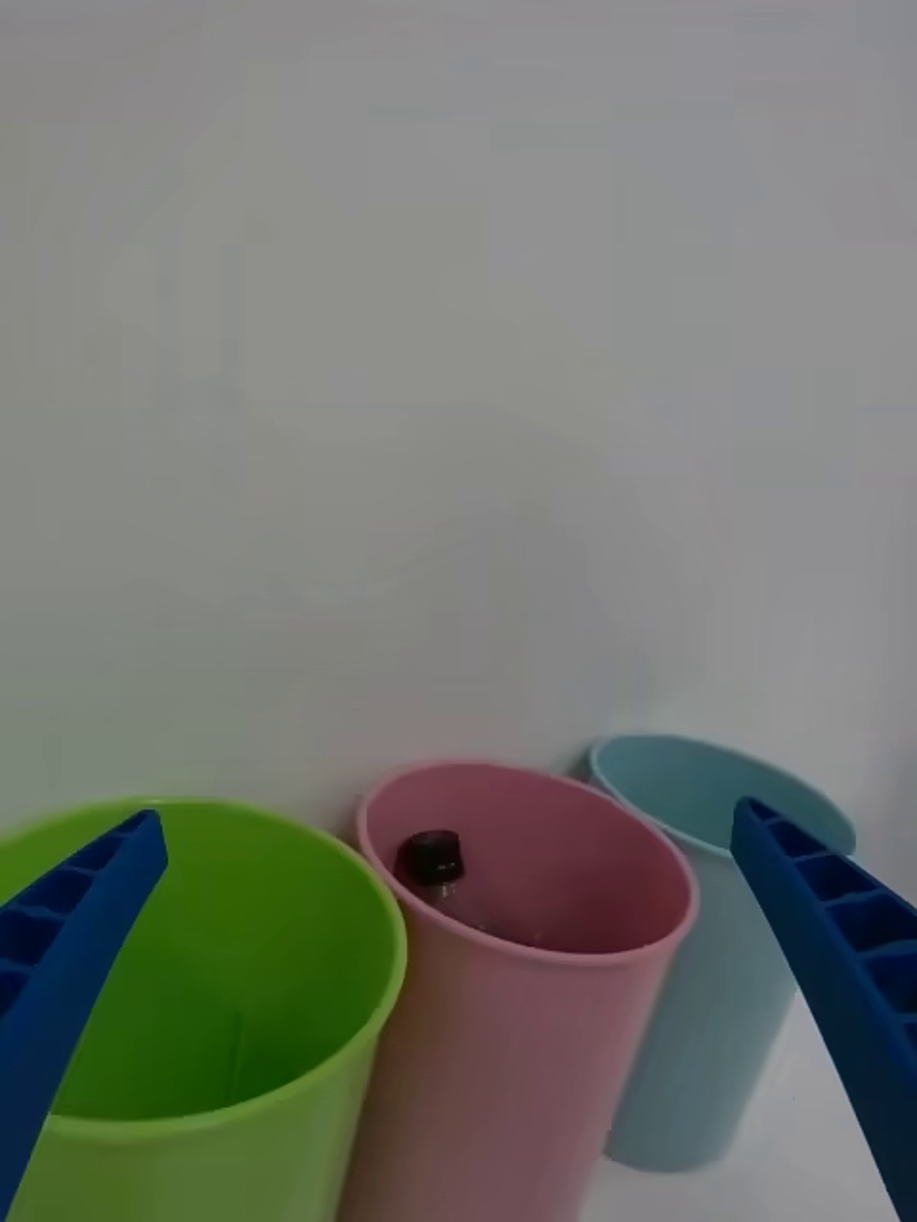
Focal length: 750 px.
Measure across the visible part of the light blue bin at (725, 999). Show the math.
Real size ≈ 23.7 cm
Edges: (719, 747), (736, 1126)
Apparent size = √((736 - 719)² + (1126 - 747)²) = 379 px
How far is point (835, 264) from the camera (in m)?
0.50
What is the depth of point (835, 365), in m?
0.54
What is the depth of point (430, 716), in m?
0.41
